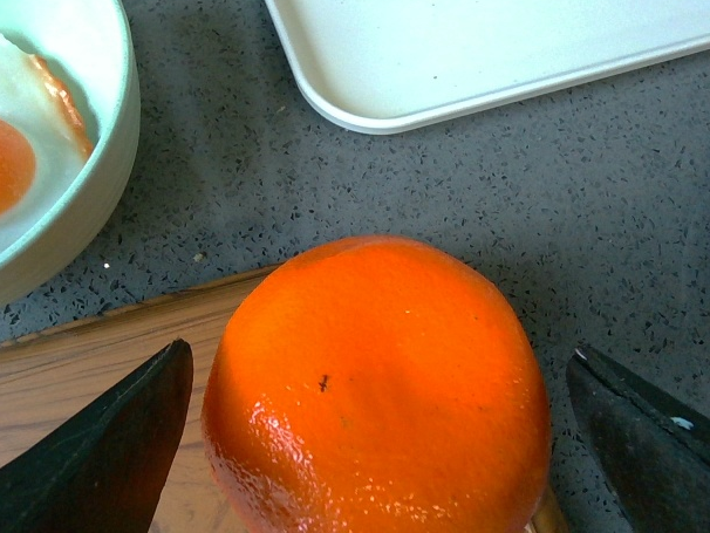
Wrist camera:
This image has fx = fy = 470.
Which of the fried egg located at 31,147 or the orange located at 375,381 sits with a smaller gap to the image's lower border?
the orange
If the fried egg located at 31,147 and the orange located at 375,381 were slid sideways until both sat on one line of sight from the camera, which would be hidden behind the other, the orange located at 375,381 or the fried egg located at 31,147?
the fried egg
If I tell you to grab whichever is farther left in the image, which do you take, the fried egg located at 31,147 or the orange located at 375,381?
the fried egg
